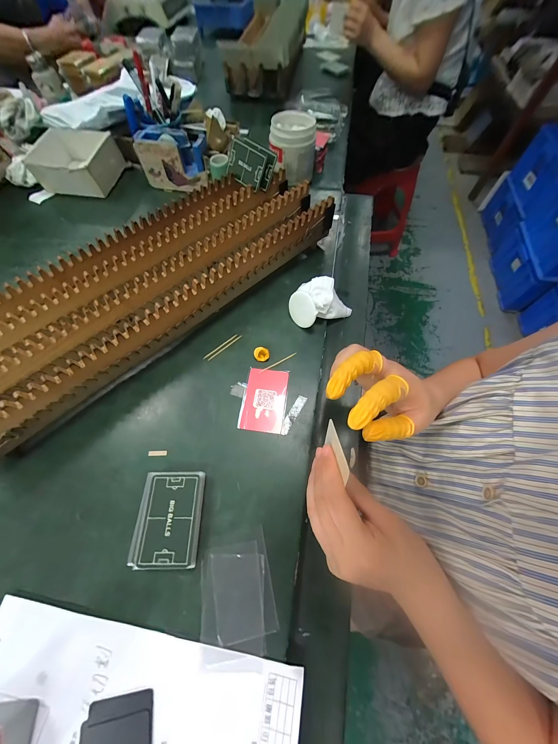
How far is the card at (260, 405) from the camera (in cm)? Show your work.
Edges: (267, 369), (259, 432)
Real span: about 8.4 cm
Apparent span = sqrt((267 - 259)^2 + (432 - 369)^2) = 64 px
Focal length: about 250 px
Depth = focal length * real span / apparent span = 250 * 8.4 / 64 = 32.8 cm
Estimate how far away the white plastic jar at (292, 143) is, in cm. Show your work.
Edges: (293, 109), (289, 186)
Real span: about 16.0 cm
Apparent span = sqrt((293 - 289)^2 + (186 - 109)^2) = 77 px
Depth = focal length * real span / apparent span = 250 * 16.0 / 77 = 51.9 cm
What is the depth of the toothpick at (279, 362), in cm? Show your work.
Edges: (262, 370), (296, 353)
Real span: about 5.3 cm
Apparent span = sqrt((296 - 262)^2 + (370 - 353)^2) = 38 px
Depth = focal length * real span / apparent span = 250 * 5.3 / 38 = 34.9 cm
